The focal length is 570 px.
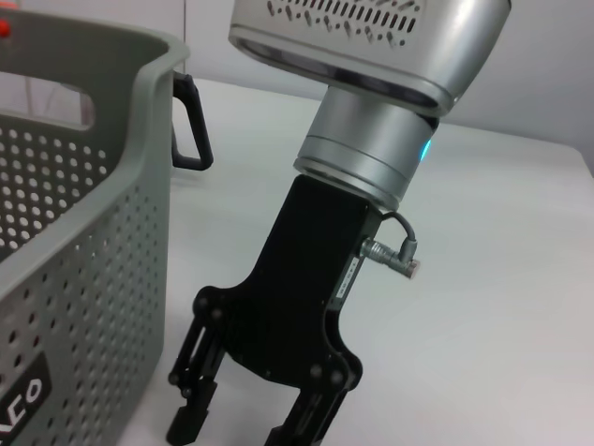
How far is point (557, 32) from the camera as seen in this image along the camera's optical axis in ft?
2.498

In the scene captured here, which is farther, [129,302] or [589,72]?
[589,72]

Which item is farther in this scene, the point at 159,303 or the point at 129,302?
the point at 159,303

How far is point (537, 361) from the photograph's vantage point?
403 mm

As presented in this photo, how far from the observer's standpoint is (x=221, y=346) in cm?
26.5

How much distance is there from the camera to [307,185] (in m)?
0.252

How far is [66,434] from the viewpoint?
23.2 cm

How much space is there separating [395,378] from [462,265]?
165 millimetres

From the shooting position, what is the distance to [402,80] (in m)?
0.208

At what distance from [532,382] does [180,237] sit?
0.292 m

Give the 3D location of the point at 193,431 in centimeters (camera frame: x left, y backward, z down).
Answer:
(5.1, -28.2, 10.3)

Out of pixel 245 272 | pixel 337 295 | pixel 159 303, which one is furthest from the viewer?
pixel 245 272

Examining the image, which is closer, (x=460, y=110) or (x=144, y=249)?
(x=144, y=249)

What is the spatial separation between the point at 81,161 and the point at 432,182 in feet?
1.363

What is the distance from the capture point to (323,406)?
0.785ft

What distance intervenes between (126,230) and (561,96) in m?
0.721

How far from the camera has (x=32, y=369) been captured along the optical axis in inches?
7.75

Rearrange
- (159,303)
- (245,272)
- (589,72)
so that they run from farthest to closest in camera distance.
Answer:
(589,72), (245,272), (159,303)

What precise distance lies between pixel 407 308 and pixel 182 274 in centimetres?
17.5

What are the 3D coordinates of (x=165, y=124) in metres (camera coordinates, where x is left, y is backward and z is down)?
(0.063, -0.273, -0.047)

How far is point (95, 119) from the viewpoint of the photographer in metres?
0.329

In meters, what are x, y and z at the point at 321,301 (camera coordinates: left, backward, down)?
(-0.011, -0.244, 0.033)

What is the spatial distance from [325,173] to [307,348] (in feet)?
0.246
